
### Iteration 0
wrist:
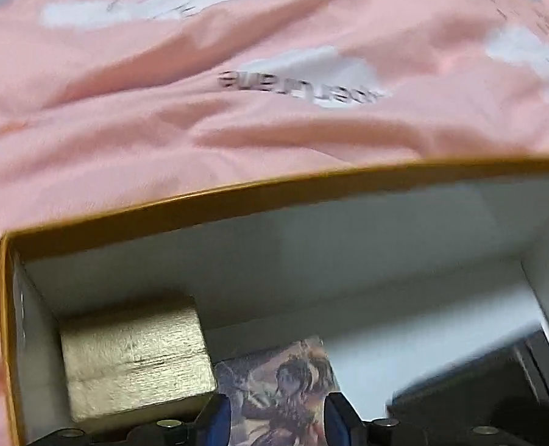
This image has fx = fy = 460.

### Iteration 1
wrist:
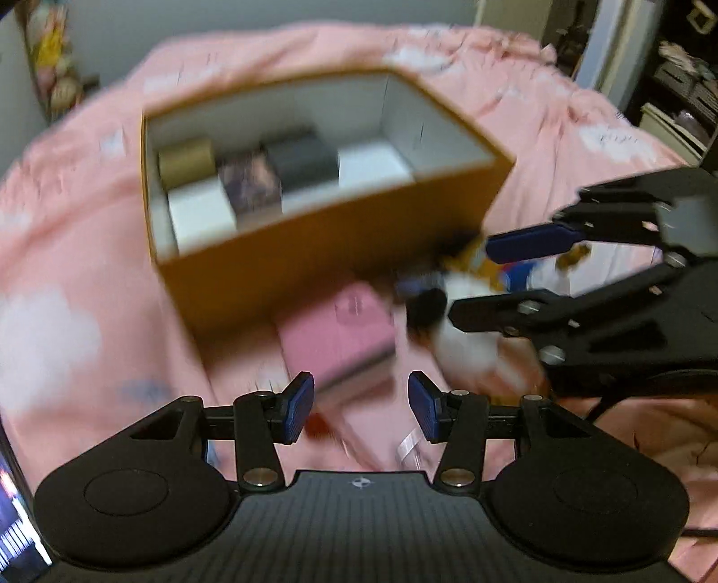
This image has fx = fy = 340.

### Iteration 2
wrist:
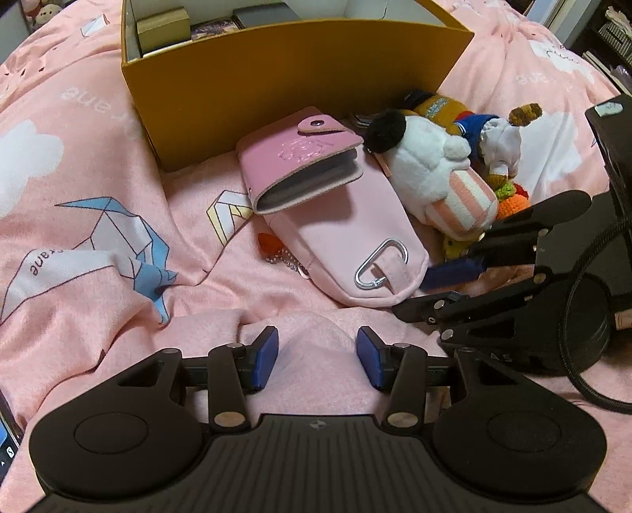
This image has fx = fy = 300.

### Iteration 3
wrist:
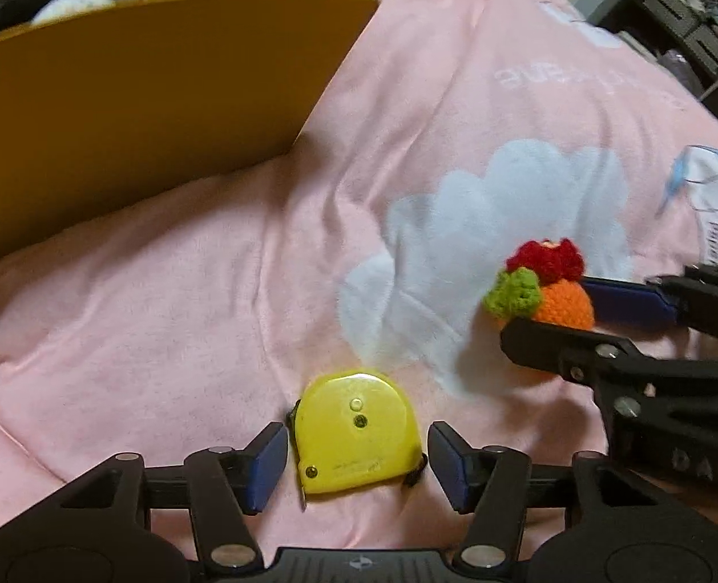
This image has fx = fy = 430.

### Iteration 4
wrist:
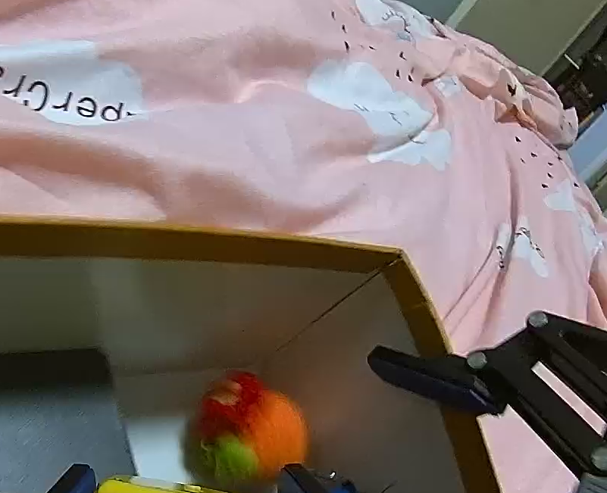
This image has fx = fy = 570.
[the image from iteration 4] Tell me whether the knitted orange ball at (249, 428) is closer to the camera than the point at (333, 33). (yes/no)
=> yes
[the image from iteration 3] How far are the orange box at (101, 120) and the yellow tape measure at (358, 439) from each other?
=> about 0.158 m
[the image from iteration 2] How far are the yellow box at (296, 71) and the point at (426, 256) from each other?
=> about 0.163 m
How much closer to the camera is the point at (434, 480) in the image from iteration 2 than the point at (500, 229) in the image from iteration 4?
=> 0.581 m
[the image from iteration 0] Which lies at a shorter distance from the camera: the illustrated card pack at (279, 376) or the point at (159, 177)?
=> the illustrated card pack at (279, 376)
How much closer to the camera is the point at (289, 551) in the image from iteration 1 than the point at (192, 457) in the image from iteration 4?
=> 0.200 m
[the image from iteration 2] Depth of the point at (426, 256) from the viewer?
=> about 0.203 m
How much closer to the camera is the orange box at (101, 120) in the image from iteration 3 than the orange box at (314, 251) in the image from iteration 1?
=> 0.090 m
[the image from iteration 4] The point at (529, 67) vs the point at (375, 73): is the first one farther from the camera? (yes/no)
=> yes
